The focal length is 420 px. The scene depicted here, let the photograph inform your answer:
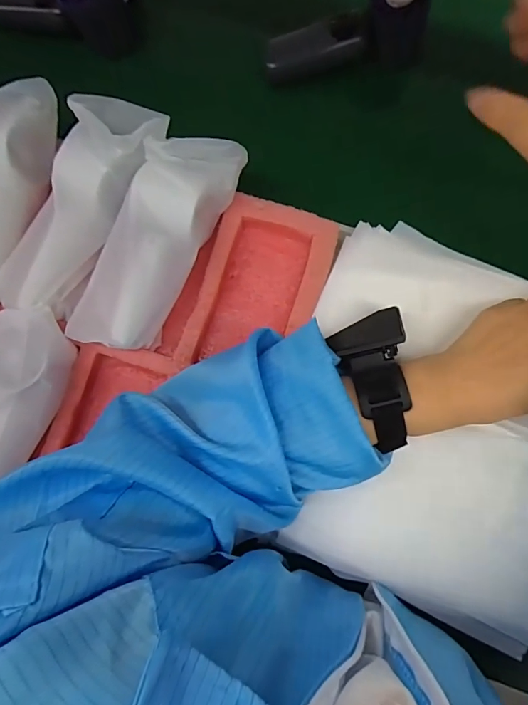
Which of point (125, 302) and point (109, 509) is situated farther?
point (125, 302)

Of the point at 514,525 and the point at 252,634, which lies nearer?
the point at 252,634

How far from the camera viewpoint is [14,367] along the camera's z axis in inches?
12.26

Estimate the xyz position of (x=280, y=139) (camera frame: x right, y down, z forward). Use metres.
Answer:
(0.018, -0.223, 0.437)

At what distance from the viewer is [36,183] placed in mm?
356

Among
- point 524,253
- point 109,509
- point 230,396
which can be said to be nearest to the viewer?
point 109,509

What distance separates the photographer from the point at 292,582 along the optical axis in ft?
0.921

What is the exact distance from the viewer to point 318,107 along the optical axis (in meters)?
0.442

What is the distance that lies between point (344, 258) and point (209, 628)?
0.932ft

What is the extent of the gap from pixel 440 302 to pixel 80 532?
303mm

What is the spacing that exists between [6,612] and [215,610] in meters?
0.089

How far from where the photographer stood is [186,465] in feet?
0.873

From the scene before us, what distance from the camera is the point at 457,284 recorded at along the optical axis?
348 millimetres

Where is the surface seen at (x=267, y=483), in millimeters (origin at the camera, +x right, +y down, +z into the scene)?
(3, 87, 277)

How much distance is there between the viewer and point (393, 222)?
38.9 cm

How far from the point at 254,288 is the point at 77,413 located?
18.9cm

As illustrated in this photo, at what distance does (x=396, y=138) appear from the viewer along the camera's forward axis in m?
0.402

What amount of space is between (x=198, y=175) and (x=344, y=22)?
0.669ft

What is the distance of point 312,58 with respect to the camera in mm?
427

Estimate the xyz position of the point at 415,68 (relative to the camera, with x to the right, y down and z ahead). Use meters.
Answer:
(0.148, -0.276, 0.406)

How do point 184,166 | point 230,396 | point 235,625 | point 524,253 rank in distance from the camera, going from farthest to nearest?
point 524,253 → point 184,166 → point 230,396 → point 235,625

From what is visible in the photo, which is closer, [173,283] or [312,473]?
[312,473]

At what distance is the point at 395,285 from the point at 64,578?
0.991ft
